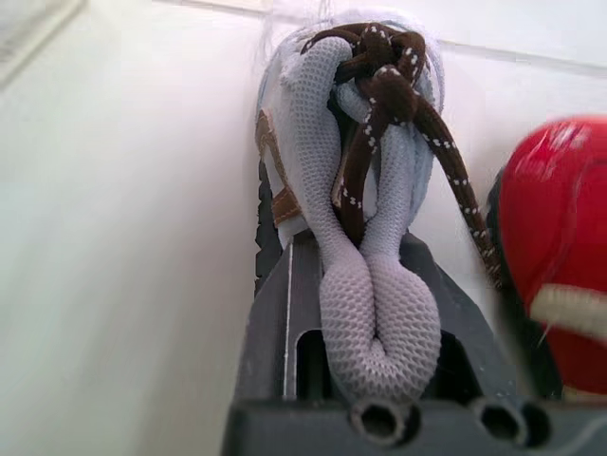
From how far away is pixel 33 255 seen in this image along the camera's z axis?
12.5 centimetres

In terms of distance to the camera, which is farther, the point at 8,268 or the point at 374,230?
the point at 8,268

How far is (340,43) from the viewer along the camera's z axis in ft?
0.244

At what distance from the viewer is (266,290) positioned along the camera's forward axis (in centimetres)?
6.7

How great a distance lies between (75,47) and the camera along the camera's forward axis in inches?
7.29

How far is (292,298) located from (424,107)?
1.77 inches

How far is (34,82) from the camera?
0.564ft

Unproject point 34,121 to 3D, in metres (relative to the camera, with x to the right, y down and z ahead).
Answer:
(-0.119, -0.046, 0.160)

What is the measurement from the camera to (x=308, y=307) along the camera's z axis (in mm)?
62

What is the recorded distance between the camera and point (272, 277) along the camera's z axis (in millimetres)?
69

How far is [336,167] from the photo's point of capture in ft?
0.248

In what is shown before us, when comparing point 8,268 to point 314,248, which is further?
point 8,268

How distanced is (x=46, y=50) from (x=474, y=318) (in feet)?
0.736

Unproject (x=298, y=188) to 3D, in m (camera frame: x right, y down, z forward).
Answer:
(-0.001, -0.008, 0.077)

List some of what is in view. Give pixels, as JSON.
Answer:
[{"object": "red shoe", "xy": [555, 257]}]

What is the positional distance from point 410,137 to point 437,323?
0.038m

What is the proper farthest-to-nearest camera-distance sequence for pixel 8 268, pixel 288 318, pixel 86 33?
pixel 86 33, pixel 8 268, pixel 288 318
